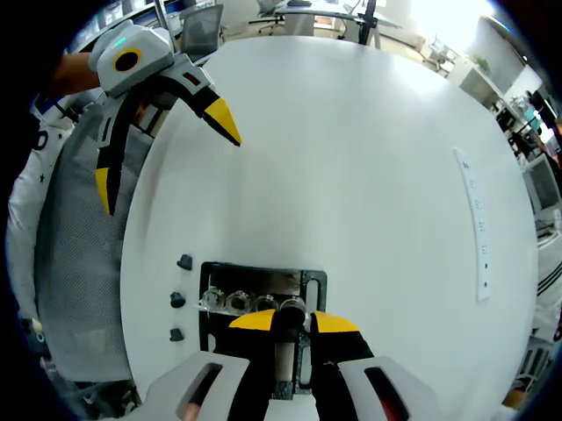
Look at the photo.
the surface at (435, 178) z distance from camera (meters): 0.228
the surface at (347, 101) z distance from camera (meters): 0.264
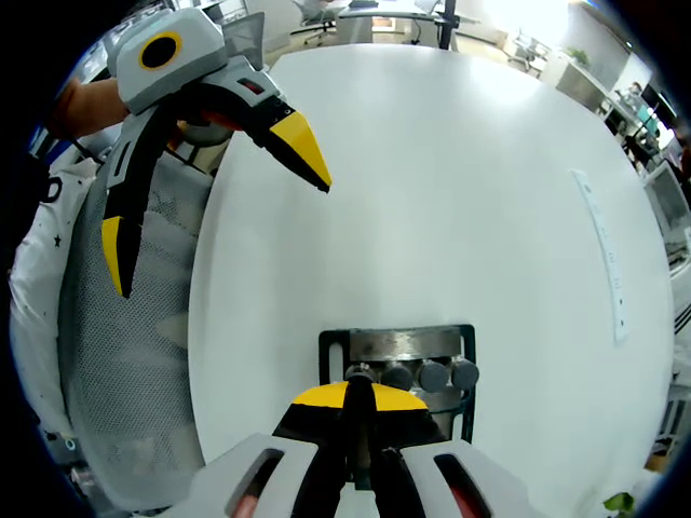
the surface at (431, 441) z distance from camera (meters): 0.057
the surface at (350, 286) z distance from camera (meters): 0.205
